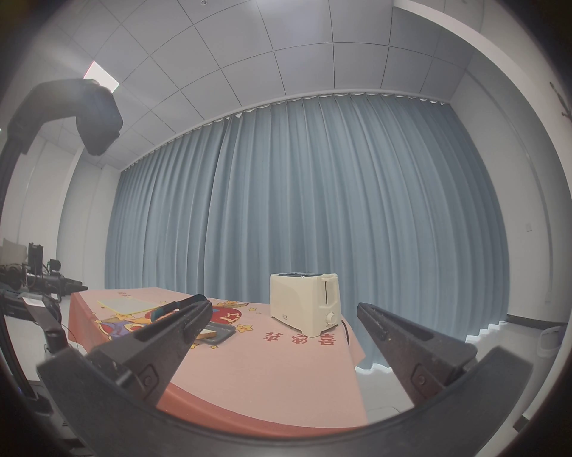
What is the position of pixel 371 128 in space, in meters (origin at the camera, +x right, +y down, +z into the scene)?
(0.880, -1.024, 1.286)

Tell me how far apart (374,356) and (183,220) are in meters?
2.26

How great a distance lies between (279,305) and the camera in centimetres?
47.4

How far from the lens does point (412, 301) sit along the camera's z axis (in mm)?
918

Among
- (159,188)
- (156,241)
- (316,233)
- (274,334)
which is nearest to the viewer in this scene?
(274,334)

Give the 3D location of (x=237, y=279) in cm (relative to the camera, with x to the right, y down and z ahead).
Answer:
(-42.7, 45.8, 130.0)

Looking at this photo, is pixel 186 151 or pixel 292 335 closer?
pixel 292 335

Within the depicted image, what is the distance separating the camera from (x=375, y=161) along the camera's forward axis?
3.937 ft

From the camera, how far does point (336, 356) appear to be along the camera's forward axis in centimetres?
25.6

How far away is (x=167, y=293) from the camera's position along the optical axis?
29.25 inches

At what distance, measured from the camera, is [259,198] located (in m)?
1.38

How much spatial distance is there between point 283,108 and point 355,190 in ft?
4.50

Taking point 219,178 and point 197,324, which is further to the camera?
point 219,178

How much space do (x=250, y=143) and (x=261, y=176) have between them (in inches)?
18.69

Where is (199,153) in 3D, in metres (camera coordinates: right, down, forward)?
(-1.123, -0.968, 1.736)

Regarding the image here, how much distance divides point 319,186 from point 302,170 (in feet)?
0.76

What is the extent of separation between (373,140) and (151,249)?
2.86 meters

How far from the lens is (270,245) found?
4.122 ft

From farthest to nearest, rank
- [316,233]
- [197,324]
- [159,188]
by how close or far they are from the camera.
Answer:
[159,188] > [316,233] > [197,324]

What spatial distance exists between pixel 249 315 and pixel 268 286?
68.0cm

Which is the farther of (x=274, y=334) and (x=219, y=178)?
(x=219, y=178)

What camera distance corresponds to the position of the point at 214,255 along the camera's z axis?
1350 millimetres

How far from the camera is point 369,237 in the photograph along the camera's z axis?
1.12 meters
